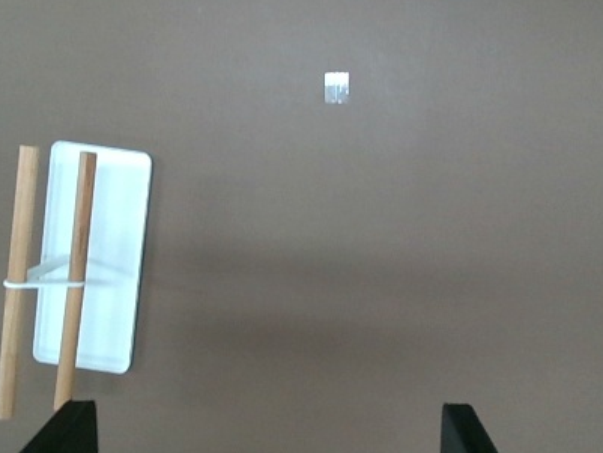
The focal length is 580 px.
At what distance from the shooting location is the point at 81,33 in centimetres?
59.8

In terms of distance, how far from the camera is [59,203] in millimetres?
621

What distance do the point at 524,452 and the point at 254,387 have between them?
30.3 cm

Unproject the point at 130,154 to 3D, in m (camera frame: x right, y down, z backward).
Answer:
(-0.179, -0.076, -0.609)

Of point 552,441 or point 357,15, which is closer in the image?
point 357,15

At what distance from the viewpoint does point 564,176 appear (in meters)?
0.60

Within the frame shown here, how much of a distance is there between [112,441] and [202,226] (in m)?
0.26

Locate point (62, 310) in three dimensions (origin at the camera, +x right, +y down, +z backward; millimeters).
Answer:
(-258, 90, -635)

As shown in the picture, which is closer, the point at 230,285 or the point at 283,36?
the point at 283,36

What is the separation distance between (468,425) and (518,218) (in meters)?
0.51

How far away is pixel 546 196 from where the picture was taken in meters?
0.61

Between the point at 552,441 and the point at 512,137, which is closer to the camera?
the point at 512,137

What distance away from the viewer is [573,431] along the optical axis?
25.24 inches

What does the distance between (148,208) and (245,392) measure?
22.6 centimetres

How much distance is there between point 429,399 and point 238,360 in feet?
0.69

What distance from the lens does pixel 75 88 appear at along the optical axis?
1.989 ft

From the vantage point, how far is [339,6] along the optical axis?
1.921ft

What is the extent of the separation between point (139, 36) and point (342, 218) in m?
0.28

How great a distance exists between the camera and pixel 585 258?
0.61m

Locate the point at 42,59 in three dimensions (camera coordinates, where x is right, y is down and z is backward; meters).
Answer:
(-0.271, -0.175, -0.603)

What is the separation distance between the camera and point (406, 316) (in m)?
0.63
